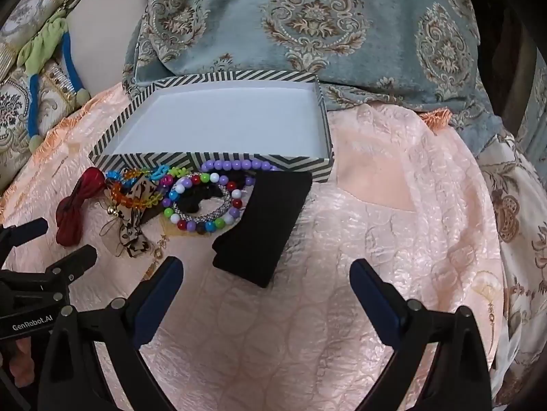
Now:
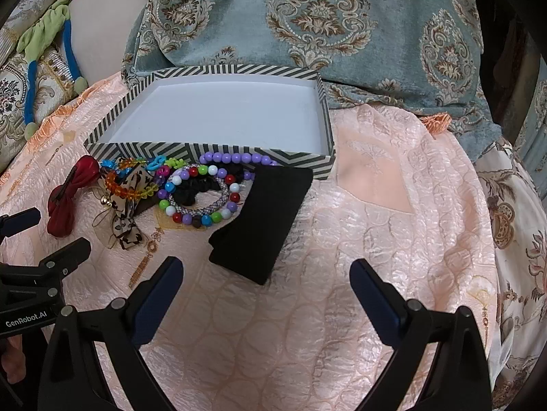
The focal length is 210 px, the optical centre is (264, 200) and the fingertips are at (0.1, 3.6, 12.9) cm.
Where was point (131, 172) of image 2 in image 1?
[135, 183]
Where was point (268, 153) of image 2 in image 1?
[267, 158]
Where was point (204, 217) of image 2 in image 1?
[207, 223]
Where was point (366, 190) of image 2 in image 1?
[367, 190]
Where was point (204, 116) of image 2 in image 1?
[203, 125]
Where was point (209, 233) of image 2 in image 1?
[213, 238]
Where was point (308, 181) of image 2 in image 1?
[308, 184]
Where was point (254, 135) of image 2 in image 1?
[254, 141]
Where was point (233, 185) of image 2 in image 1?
[235, 191]
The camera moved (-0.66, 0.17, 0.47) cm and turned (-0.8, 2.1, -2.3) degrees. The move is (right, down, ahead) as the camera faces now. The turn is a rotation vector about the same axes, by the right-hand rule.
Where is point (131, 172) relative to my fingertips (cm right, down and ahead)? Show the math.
Same point in image 1: (135, 183)
Lens distortion: too large to triangulate
Estimated depth ≈ 17.2 cm
Right of the camera ≈ -12.9 cm
Down from the camera ≈ -2.6 cm
From the fingertips = (right, down, depth) − fingertips = (-12.9, -2.6, 17.2) − (0.1, 3.6, 12.9) = (-13.0, -6.2, 4.3) cm
Is that point where the fingertips would close? no
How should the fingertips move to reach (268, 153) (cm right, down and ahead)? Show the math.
Same point in image 1: (267, 158)
Lens distortion: small
Corrected for the turn = (267, 158) rotated by (0.8, -2.1, 2.3) degrees = (261, 155)
Parallax in x = 261 − 268 = -7 px, too small to triangulate
Estimated depth ≈ 19.4 cm
Right of the camera = (x − centre x) × depth ÷ focal length = (268 − 264) × 19.4 ÷ 210 = 0.4 cm
Down from the camera = (y − centre y) × depth ÷ focal length = (153 − 200) × 19.4 ÷ 210 = -4.3 cm
From the fingertips = (right, down, depth) − fingertips = (0.4, -4.3, 19.4) − (0.1, 3.6, 12.9) = (0.3, -7.9, 6.5) cm
Is that point where the fingertips would close? no
